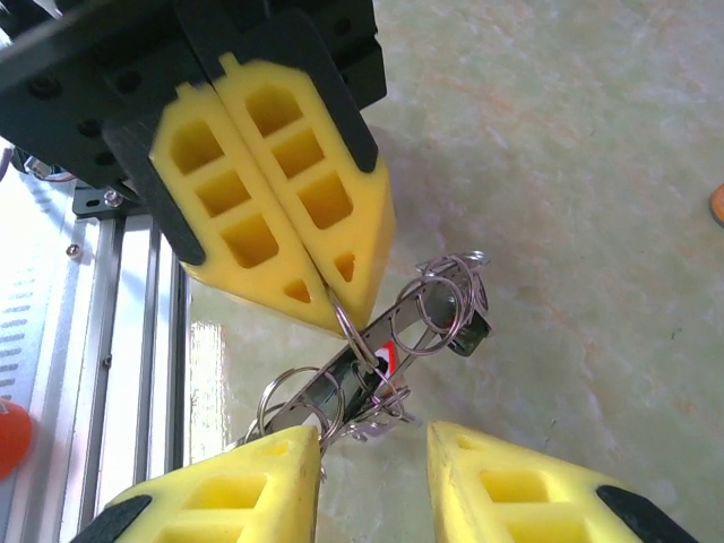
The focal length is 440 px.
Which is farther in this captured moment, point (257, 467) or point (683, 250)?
point (683, 250)

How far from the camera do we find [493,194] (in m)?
0.361

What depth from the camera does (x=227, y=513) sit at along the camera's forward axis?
0.197ft

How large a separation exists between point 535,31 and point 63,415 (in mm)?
544

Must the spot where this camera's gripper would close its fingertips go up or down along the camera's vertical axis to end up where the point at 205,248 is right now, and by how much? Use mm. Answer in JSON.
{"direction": "up", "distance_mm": 42}

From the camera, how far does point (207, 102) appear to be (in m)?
0.099

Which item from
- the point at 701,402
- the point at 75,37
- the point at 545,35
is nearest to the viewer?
the point at 75,37

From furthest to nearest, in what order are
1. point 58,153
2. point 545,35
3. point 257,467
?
point 545,35 > point 58,153 > point 257,467

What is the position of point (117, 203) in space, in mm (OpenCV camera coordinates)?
(-198, -55, 349)

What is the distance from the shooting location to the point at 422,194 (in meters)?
0.362

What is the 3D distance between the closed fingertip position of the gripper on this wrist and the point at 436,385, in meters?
0.203

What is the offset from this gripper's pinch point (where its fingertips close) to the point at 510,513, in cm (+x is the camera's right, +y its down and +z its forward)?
(1.8, -0.4, -3.4)

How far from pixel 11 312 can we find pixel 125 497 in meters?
0.333

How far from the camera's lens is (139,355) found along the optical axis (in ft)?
0.987

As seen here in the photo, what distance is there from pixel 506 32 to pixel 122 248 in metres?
0.431

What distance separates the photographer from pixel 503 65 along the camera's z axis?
43.9cm

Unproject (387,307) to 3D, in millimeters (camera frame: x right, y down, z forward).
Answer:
(16, 25, 312)

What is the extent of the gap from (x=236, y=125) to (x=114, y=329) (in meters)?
0.269

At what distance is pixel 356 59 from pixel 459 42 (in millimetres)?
370

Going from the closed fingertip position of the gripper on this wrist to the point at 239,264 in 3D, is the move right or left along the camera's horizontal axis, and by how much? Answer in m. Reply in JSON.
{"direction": "left", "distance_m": 0.030}

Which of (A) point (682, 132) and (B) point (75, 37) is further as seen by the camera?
(A) point (682, 132)

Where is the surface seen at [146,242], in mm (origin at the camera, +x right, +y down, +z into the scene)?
(-171, -23, 343)

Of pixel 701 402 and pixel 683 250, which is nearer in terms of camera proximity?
pixel 701 402

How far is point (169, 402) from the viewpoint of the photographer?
11.25 inches

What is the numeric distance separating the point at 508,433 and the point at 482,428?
0.016 metres

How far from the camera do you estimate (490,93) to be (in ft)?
1.374

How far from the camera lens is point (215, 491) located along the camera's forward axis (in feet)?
0.235
